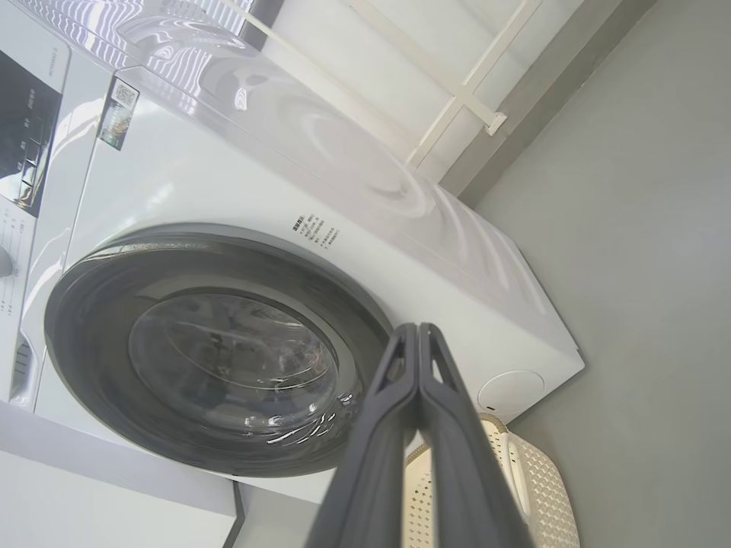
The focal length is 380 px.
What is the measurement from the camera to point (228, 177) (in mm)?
420

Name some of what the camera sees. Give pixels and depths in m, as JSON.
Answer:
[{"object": "dark control panel", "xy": [16, 144], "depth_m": 0.418}]

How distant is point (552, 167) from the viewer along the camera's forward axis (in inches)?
38.70

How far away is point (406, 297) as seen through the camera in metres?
0.490

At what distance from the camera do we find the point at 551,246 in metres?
0.822

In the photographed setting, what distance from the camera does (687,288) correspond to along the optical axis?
49.7cm

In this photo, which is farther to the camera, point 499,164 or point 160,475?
point 160,475

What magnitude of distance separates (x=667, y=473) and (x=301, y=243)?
0.529 metres

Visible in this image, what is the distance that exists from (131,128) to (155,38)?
0.527 ft

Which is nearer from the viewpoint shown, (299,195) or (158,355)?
(299,195)

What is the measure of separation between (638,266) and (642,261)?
0.035ft

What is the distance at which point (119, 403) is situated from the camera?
1.920 feet

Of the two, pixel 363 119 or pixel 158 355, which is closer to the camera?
pixel 158 355

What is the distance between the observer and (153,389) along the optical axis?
610 millimetres

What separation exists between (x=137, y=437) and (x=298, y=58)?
3.887 feet

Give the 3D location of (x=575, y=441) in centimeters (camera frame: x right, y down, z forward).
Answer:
(32.3, 25.8, 52.6)

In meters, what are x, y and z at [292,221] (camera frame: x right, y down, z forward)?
(-0.083, -0.059, 0.443)

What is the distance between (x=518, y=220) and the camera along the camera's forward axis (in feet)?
3.282
